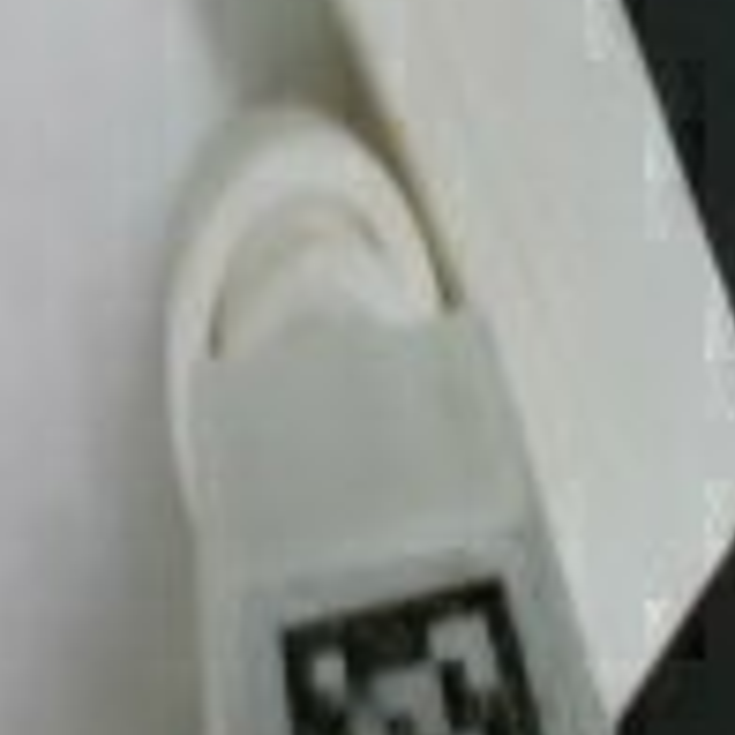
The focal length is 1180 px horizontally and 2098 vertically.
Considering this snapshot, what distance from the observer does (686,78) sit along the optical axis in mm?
175

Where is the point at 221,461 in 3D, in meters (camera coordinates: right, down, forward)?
(-0.012, 0.004, 0.096)

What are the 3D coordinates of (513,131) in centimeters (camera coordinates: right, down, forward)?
(1.7, -1.6, 14.0)

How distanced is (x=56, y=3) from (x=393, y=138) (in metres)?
0.045

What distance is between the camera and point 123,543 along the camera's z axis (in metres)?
0.162

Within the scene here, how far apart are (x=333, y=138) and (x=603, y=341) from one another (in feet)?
0.122

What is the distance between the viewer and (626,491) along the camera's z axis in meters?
0.149

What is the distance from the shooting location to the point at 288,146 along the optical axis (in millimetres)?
134

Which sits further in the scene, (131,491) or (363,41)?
(131,491)

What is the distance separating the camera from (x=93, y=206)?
15.6 cm

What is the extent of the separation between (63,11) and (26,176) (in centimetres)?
1.3

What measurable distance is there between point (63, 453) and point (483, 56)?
2.51 inches

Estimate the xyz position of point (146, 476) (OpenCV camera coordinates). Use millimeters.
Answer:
(-30, 8, 161)

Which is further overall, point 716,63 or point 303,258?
point 716,63

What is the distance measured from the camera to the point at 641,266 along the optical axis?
14.6cm

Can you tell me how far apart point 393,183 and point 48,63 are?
0.045 metres

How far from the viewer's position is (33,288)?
0.510 feet

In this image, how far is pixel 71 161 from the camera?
0.506 ft

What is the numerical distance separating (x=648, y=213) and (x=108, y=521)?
75 mm

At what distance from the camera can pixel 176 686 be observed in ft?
0.544
